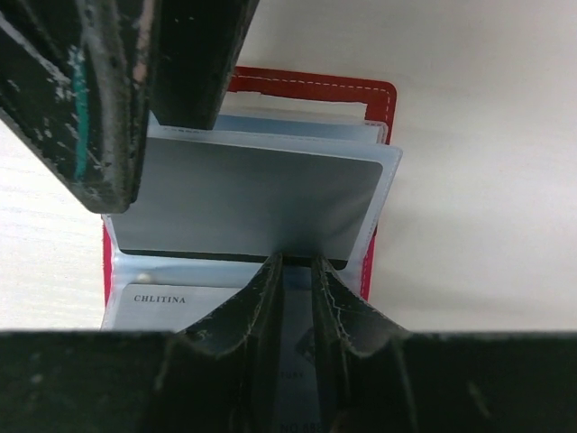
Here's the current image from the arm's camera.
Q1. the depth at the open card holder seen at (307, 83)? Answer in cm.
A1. 14.2 centimeters.

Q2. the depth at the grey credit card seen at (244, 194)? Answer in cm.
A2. 13.5 centimeters.

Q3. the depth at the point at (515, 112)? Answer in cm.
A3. 14.9 centimeters.

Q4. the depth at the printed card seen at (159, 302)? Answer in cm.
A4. 14.5 centimeters.

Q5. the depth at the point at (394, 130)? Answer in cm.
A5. 14.8 centimeters.

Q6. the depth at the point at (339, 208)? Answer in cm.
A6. 14.0 centimeters.

